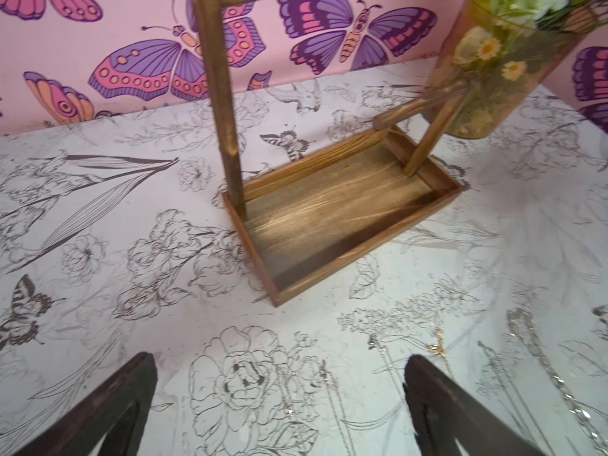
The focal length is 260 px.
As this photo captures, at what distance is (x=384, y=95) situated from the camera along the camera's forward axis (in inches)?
20.70

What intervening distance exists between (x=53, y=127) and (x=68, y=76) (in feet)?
0.276

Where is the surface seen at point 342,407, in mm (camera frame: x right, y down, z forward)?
(37, 170, 266)

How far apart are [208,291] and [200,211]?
0.364 feet

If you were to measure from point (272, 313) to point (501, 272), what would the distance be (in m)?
0.307

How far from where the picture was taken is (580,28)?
38.1 cm

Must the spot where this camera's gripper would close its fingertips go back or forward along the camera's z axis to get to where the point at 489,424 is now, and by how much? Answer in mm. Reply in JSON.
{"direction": "back", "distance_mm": 25}

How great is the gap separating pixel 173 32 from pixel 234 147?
311 millimetres

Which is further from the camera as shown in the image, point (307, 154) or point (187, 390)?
point (307, 154)

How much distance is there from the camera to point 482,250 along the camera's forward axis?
1.238 ft

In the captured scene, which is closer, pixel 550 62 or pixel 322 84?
pixel 550 62

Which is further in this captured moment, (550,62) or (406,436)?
(550,62)

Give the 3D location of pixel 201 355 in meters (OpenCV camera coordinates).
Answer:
(-0.112, 0.128, 0.269)

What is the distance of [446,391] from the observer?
0.270 ft

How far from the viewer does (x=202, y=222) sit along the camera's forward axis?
1.126ft

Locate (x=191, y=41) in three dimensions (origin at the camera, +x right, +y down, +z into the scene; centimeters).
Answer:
(-19.2, -29.7, 41.3)

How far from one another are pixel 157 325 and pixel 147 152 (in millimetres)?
261

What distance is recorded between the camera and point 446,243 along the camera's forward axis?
0.376m

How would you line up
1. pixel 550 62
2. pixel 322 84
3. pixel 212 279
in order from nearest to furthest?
1. pixel 212 279
2. pixel 550 62
3. pixel 322 84

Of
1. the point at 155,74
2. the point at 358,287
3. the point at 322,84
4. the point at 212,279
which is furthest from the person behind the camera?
the point at 322,84

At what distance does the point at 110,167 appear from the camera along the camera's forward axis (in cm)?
36.8

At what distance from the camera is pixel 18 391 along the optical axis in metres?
0.231

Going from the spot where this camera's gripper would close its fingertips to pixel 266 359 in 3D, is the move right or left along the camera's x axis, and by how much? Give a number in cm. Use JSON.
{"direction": "left", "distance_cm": 3.3}

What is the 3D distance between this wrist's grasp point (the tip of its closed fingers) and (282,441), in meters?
0.207

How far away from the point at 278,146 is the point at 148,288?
10.98 inches

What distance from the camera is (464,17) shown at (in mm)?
396

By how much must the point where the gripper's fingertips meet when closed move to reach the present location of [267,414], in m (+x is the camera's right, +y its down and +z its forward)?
(-0.028, 0.124, 0.158)
